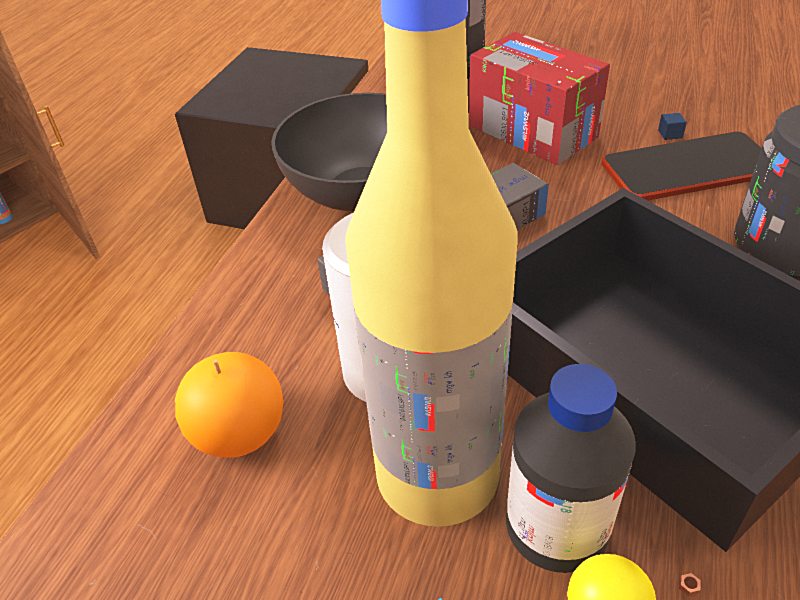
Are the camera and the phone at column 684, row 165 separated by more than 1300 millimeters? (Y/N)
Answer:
N
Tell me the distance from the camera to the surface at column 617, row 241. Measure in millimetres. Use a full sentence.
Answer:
The surface at column 617, row 241 is at a depth of 573 millimeters.
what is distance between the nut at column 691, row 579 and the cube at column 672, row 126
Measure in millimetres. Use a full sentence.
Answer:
A straight line from the nut at column 691, row 579 to the cube at column 672, row 126 would be 455 millimeters long.
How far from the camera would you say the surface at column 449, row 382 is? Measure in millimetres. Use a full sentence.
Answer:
From the viewpoint of this photo, the surface at column 449, row 382 is 331 millimeters away.
